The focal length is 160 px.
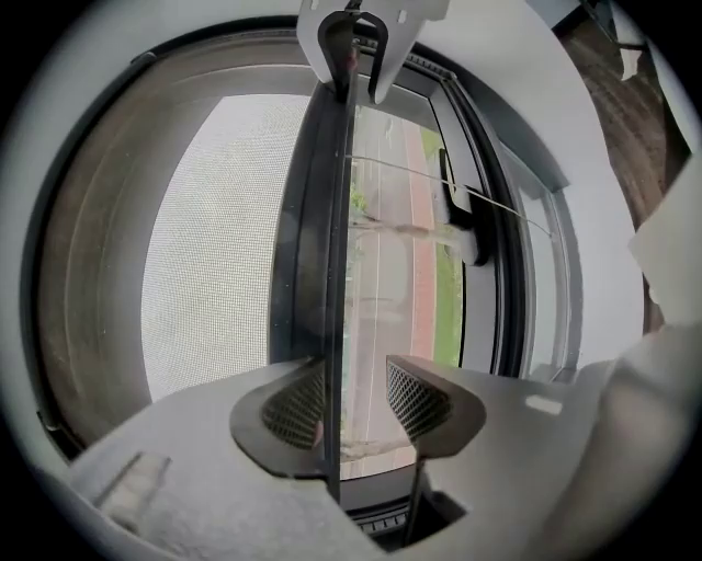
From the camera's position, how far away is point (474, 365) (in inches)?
7.24

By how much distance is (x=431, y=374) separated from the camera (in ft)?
0.243

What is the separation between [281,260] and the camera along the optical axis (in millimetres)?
101

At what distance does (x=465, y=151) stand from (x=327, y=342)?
323 millimetres

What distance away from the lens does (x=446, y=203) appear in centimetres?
18.6

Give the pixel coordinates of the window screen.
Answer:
(218, 241)

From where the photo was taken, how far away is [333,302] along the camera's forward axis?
10.7 centimetres

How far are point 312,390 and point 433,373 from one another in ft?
0.232

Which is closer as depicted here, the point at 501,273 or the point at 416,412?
the point at 416,412

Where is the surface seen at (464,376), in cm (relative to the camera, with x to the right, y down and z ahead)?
(5.4, 4.8, 6.4)

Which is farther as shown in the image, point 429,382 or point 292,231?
point 292,231

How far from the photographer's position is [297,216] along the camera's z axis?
105 mm

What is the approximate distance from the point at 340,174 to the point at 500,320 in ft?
0.766

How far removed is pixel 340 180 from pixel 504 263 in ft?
0.687

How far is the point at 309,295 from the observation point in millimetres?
104

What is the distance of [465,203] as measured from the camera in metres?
0.194

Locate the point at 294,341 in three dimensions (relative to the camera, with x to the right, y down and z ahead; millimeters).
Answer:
(-37, 41, 99)

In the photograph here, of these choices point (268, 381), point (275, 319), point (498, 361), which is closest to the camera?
point (268, 381)
